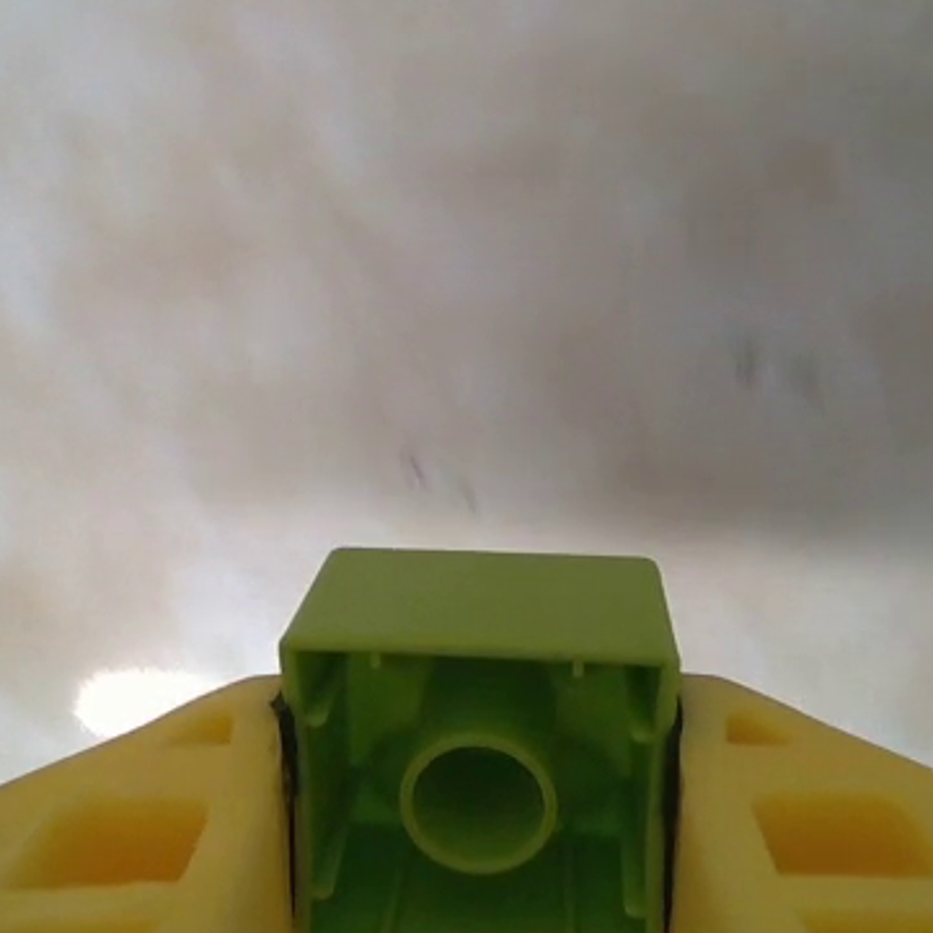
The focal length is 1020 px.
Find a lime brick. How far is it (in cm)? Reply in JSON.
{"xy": [476, 681], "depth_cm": 9.0}
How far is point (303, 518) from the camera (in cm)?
15.8
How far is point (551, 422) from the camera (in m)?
0.151
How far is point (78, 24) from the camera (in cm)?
15.8
